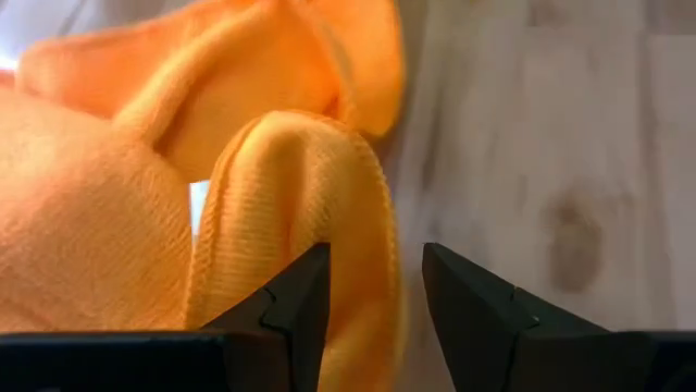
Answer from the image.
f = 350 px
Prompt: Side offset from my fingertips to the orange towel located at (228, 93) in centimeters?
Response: Relative to the jaws, the side-to-side position of the orange towel located at (228, 93) is 5.9 centimetres left.

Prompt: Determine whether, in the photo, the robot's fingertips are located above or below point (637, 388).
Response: In the photo, the robot's fingertips are above point (637, 388).

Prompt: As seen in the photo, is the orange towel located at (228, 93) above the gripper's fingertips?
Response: Yes.

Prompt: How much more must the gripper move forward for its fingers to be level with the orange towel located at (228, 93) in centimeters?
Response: Along where the gripper points, the separation between its tips and the orange towel located at (228, 93) is 5.0 centimetres.

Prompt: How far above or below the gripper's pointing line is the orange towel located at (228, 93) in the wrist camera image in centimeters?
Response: Aligning the fingers with the orange towel located at (228, 93), as seen in the wrist camera, takes a vertical move of 4.7 centimetres up.

